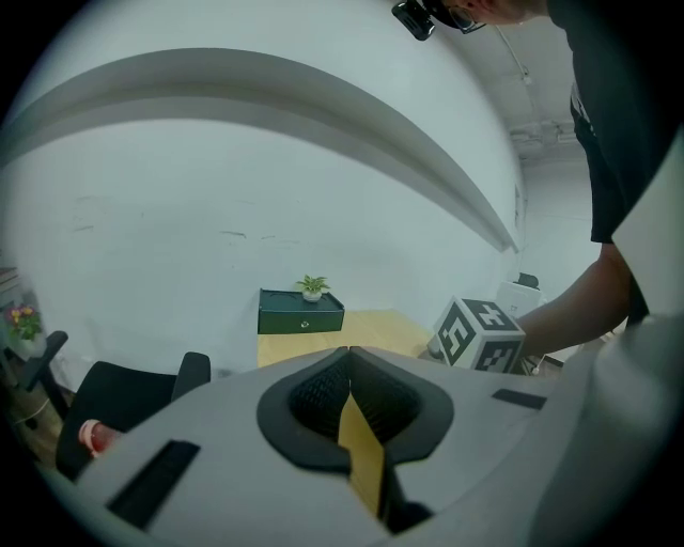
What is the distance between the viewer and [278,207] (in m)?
0.447

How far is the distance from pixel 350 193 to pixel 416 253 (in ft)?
1.445

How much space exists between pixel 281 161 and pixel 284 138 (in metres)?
0.080

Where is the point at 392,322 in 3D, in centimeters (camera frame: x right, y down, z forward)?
(19.7, 20.6, 62.9)

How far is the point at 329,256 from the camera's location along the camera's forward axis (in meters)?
0.565

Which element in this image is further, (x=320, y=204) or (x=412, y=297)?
(x=412, y=297)

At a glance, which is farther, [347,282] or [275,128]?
[347,282]

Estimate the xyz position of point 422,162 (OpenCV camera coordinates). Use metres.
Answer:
(0.370, -0.517, 0.638)

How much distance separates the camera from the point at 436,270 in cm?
87.0

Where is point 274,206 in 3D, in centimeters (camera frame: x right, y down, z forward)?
(-21.0, -19.5, 44.1)

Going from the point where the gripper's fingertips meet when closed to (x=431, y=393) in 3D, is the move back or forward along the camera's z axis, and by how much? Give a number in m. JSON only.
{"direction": "back", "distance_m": 0.056}

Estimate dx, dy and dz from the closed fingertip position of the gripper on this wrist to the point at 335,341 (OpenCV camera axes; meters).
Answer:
(-0.035, 0.143, 0.323)

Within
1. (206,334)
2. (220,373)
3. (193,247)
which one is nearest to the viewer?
(193,247)

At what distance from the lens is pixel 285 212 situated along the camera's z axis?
0.461m

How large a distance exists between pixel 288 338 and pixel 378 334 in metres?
0.290

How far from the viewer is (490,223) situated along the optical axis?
1109 mm

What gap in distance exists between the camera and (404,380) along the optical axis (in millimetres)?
65

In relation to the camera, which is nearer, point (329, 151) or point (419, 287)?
point (329, 151)

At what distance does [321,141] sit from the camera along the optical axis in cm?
44.7

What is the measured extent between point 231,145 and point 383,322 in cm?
78.2

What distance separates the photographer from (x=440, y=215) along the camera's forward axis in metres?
0.789

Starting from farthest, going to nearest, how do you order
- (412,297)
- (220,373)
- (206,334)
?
(412,297)
(220,373)
(206,334)

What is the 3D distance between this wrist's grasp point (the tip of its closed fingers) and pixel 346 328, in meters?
0.428

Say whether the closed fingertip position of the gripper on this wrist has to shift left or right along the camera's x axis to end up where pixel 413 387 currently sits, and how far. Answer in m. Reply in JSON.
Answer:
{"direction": "right", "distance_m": 0.022}

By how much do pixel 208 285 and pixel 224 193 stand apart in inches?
10.63

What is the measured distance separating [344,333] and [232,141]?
2.184 ft

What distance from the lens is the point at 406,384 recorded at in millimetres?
63
